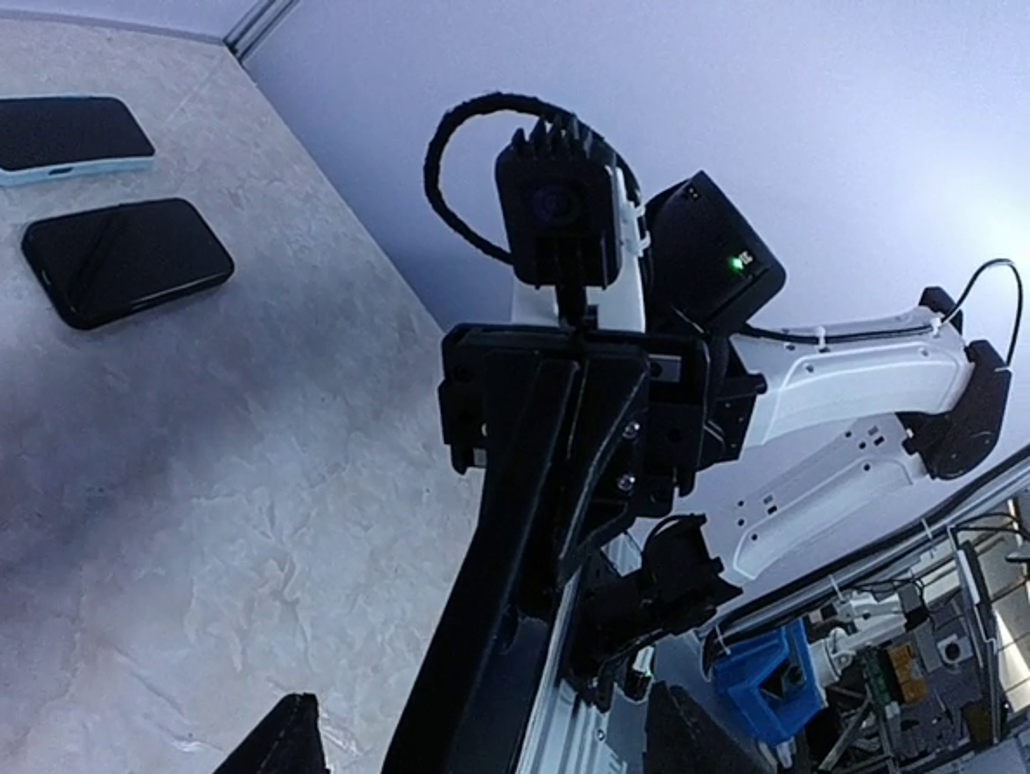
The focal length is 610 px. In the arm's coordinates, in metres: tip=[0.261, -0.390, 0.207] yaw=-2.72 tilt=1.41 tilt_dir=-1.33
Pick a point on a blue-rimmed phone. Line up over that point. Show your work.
Blue-rimmed phone: pixel (56, 136)
Where the gripper would land: (450, 731)
Offset right in the image ≈ -0.218 m
Offset up in the image ≈ 0.320 m
Image right, in the arm's axes = (cos(yaw), sin(yaw)) = (cos(-2.72), sin(-2.72)) = (-0.912, -0.409)
Image up, in the arm's axes = (-sin(yaw), cos(yaw)) = (0.409, -0.912)
Move = offset right × image right + offset up × image up = -0.218 × (-0.912, -0.409) + 0.320 × (0.409, -0.912) = (0.330, -0.203) m
New position = tip + move = (0.261, -0.390) + (0.330, -0.203) = (0.591, -0.593) m
Distance to move = √(0.330² + (-0.203)²) = 0.387 m
Lined up before moving (within 0.02 m)? 0.387 ≥ 0.02, so no
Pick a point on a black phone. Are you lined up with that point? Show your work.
Black phone: pixel (125, 261)
Where the gripper would land: (450, 731)
Offset right in the image ≈ -0.116 m
Offset up in the image ≈ 0.270 m
Image right, in the arm's axes = (cos(yaw), sin(yaw)) = (cos(-2.72), sin(-2.72)) = (-0.912, -0.409)
Image up, in the arm's axes = (-sin(yaw), cos(yaw)) = (0.409, -0.912)
Move = offset right × image right + offset up × image up = -0.116 × (-0.912, -0.409) + 0.270 × (0.409, -0.912) = (0.216, -0.199) m
New position = tip + move = (0.261, -0.390) + (0.216, -0.199) = (0.477, -0.589) m
Distance to move = √(0.216² + (-0.199)²) = 0.294 m
Lined up (within 0.02 m)? 0.294 ≥ 0.02, so no
